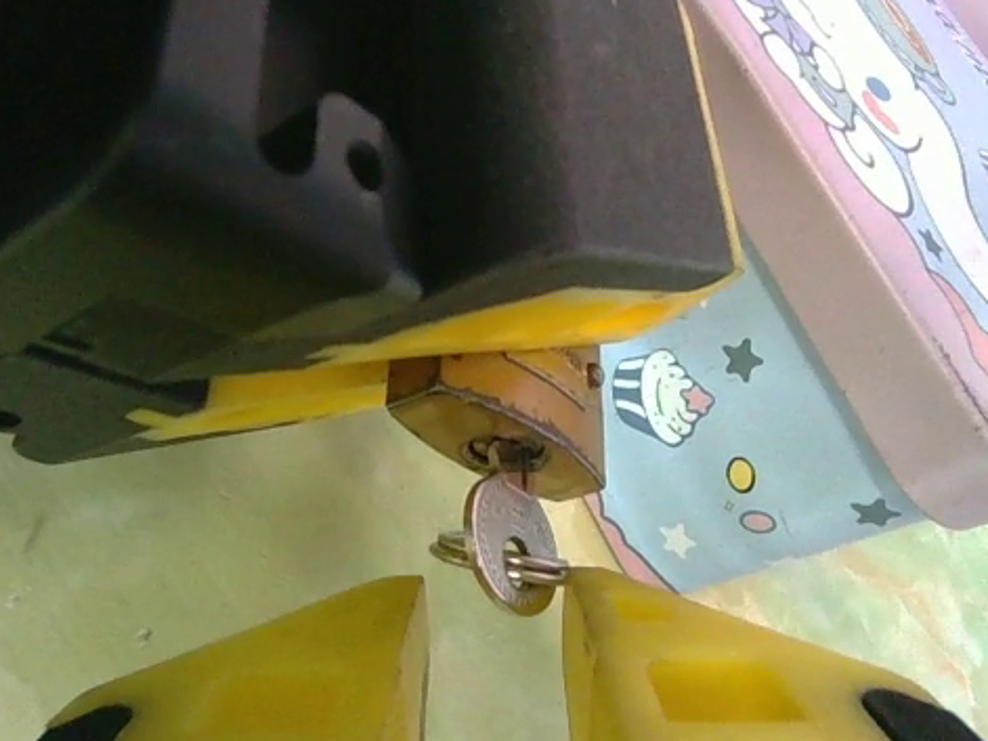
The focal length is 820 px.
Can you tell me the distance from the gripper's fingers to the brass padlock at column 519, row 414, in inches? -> I'd put it at 1.0in.
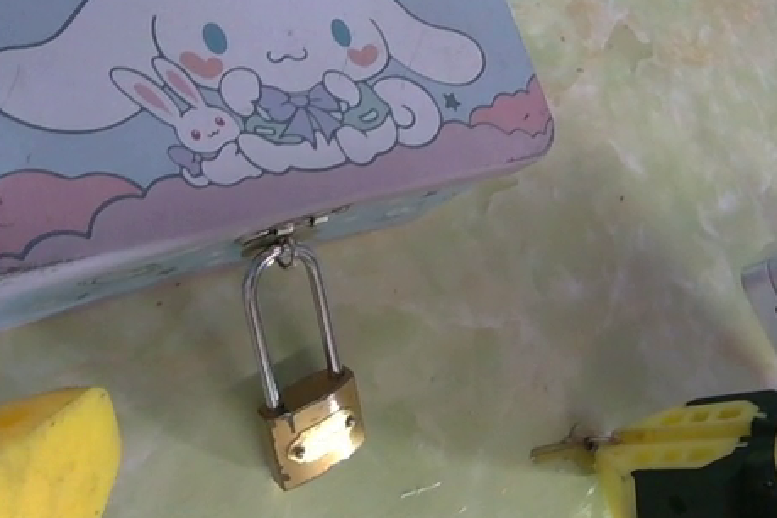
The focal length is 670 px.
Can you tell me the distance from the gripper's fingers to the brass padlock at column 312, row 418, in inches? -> I'd put it at 4.4in.
